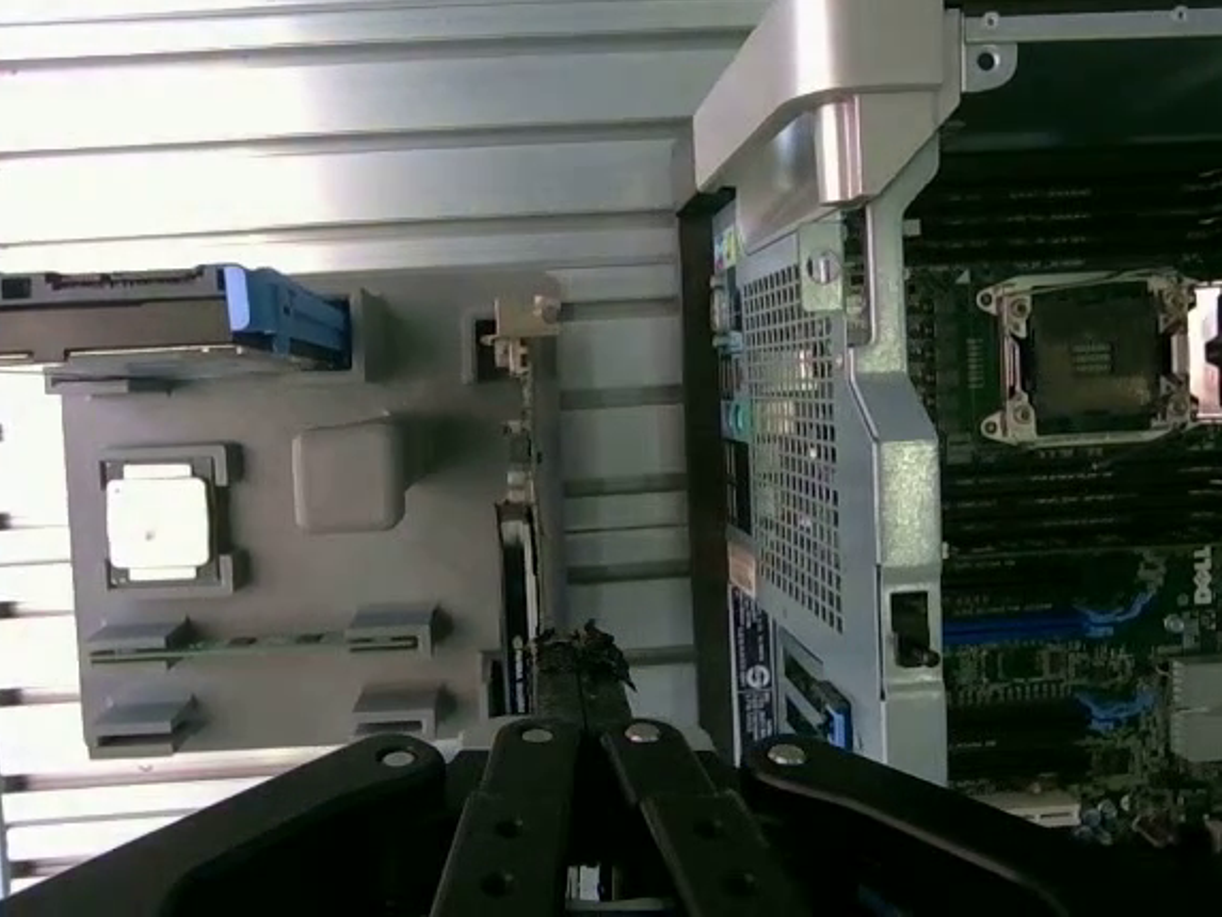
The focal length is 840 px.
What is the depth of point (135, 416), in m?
0.364
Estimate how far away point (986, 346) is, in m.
0.363
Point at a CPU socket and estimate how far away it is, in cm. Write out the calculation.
Pixel: (1101, 352)
Edge pixels: (1002, 363), (1204, 353)
Apparent span = √((1204 − 1002)² + (363 − 353)²) = 202 px
Actual span ≈ 8.7 cm
Distance from the camera = focal length × actual span / apparent span = 840 × 8.7 / 202 = 36.2 cm
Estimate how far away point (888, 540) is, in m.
0.213
